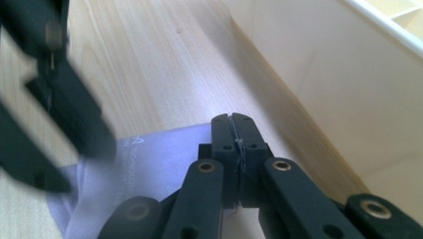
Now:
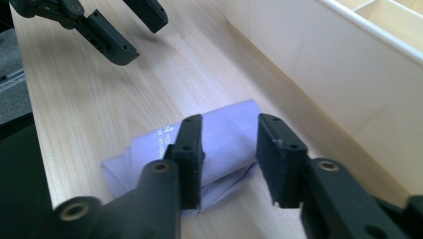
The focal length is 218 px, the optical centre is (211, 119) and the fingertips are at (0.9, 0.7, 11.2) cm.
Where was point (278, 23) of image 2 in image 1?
[286, 26]
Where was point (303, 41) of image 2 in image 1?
[315, 51]
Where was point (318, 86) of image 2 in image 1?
[326, 109]
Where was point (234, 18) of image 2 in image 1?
[239, 15]
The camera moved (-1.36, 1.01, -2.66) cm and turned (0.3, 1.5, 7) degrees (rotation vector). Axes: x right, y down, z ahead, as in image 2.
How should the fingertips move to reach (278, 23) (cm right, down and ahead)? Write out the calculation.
In image 1: (286, 26)
Lens distortion: small
Without the rotation = (286, 26) rotated by (-0.3, -1.5, -7) degrees = (268, 20)
Parallax in x = 268 - 278 = -10 px
Pixels from centre = 268 - 211 = 57 px
Depth = (focal length * move right - pixels from centre * move ahead) / parallax = (218 * (-1.36) - 57 * (-2.66)) / (-10) = (-296.48 - (-151.62)) / (-10) = -144.86 / (-10) = 14.5 cm
Right of the camera = (x - centre x) * depth / focal length = (278 - 211) * 14.5 / 218 = 4.5 cm
Down from the camera = (y - centre y) * depth / focal length = (23 - 119) * 14.5 / 218 = -6.4 cm
From the fingertips = (right, down, depth) - fingertips = (4.5, -6.4, 14.5) - (0.9, 0.7, 11.2) = (3.6, -7.1, 3.3) cm
If I closed now, would that point be between the fingertips? no
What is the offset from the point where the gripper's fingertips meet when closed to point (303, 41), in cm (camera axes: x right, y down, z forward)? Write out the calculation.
In image 1: (315, 51)
Lens distortion: small
Without the rotation = (315, 51) rotated by (-0.3, -1.5, -7) degrees = (299, 41)
Parallax in x = 299 - 303 = -4 px, too small to triangulate
Estimated depth ≈ 13.2 cm
Right of the camera ≈ 5.7 cm
Down from the camera ≈ -4.8 cm
From the fingertips = (right, down, depth) - fingertips = (5.7, -4.8, 13.2) - (0.9, 0.7, 11.2) = (4.8, -5.5, 2.0) cm
If I closed now, would that point be between the fingertips? no
